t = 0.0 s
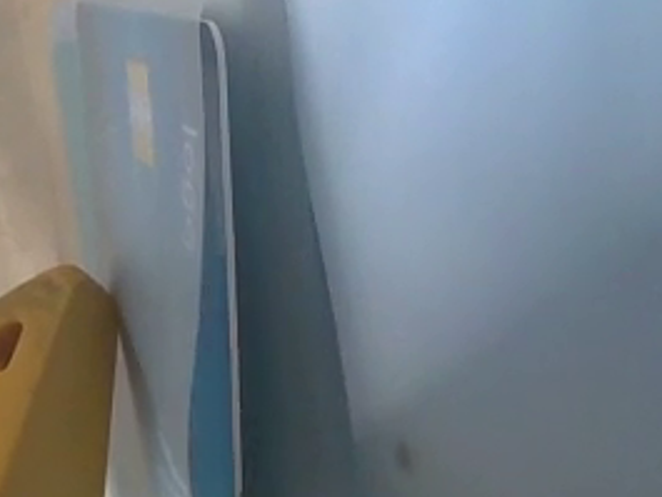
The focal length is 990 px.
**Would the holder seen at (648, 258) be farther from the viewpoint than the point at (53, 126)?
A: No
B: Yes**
A

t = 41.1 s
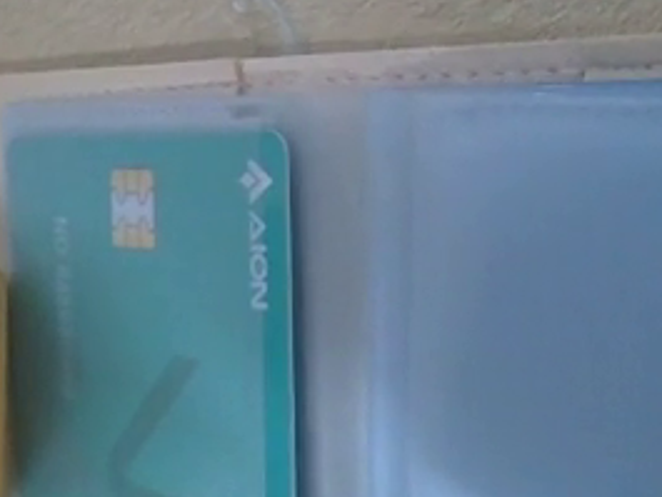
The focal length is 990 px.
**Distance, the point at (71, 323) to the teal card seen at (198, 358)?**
2.5 cm

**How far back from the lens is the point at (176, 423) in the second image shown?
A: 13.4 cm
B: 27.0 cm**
A

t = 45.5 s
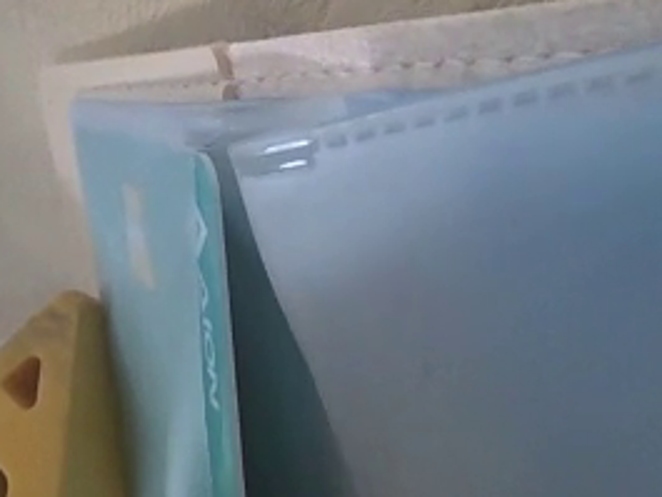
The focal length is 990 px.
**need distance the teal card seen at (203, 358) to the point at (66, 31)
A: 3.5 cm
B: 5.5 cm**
B

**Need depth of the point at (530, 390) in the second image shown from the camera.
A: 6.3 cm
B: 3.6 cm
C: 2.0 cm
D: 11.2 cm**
D

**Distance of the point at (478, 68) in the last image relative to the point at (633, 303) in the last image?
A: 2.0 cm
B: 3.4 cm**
A

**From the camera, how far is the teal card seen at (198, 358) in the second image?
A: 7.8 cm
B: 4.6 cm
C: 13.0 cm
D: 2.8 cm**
C

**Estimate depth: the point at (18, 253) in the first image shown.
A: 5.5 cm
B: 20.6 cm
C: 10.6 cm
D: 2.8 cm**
B

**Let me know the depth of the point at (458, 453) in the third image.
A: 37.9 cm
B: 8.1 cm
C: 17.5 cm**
B

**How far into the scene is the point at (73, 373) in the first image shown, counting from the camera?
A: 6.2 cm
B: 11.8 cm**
B

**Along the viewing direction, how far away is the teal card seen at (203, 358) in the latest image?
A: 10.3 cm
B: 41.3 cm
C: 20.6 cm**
A

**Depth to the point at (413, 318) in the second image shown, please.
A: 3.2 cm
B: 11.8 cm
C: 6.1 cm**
B

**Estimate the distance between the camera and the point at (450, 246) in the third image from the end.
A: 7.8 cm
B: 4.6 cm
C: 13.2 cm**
A

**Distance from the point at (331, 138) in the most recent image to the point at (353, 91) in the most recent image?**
0.5 cm

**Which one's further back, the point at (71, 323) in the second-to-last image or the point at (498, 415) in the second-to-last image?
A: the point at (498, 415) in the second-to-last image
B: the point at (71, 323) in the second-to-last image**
B

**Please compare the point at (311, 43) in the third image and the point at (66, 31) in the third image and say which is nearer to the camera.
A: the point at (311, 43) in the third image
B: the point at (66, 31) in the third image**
A

